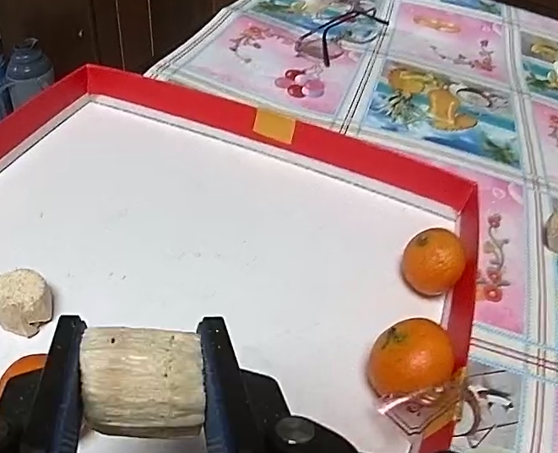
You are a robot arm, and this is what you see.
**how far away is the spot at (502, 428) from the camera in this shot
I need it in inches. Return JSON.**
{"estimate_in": 8.0}

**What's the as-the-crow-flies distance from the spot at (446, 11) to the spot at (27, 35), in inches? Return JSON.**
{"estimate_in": 55.1}

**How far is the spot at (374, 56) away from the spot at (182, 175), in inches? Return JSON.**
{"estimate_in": 10.1}

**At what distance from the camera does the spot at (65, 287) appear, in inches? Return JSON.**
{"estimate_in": 8.5}

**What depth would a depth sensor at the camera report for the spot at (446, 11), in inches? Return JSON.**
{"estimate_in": 21.4}

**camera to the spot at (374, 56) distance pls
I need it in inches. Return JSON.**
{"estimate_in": 18.0}

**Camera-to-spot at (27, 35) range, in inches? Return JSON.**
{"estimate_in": 57.2}

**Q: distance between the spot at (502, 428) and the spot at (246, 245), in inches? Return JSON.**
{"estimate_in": 5.9}

